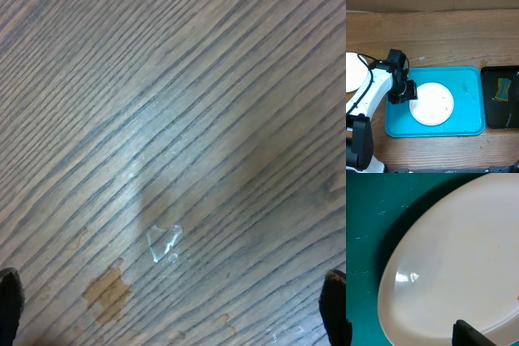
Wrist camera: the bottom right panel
Input: In this image, is the white plate at pixel (475,258) over 8in away from the camera?
Output: no
Input: How much distance lies between point (346,219) and the white plate at pixel (475,258), point to point?
Output: ~4.2in
Input: Is point (463,219) or point (453,313) the nearer one?
Output: point (463,219)
